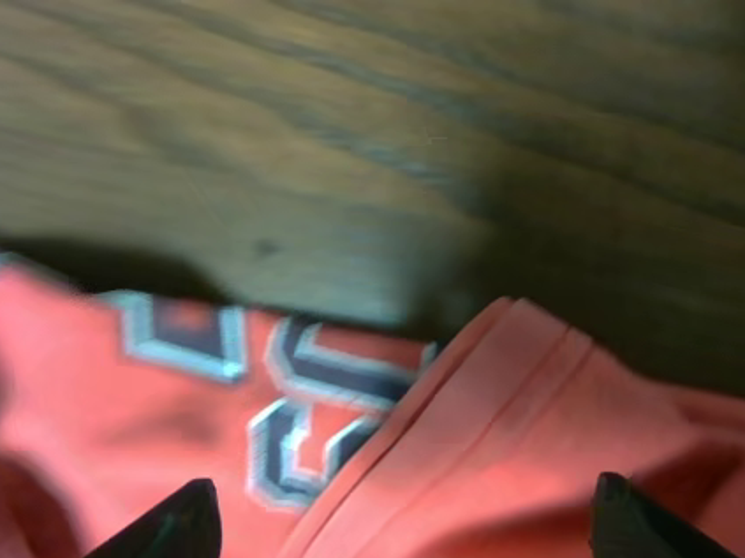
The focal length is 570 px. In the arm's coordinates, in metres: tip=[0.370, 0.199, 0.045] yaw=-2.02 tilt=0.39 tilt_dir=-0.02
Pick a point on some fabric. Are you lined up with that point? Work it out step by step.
Fabric: at (44, 402)
Spot straight below the gripper: (431, 448)
Offset right in the image ≈ -0.101 m
Offset up in the image ≈ 0.008 m
Image right, in the arm's axes = (cos(yaw), sin(yaw)) = (cos(-2.02), sin(-2.02)) = (-0.434, -0.901)
Image up, in the arm's axes = (-sin(yaw), cos(yaw)) = (0.901, -0.434)
Move = offset right × image right + offset up × image up = -0.101 × (-0.434, -0.901) + 0.008 × (0.901, -0.434) = (0.051, 0.088) m
New position = tip + move = (0.370, 0.199) + (0.051, 0.088) = (0.421, 0.287) m
Length of the move = √(0.051² + 0.088²) = 0.102 m
Lined up (within 0.02 m)? 0.102 ≥ 0.02, so no
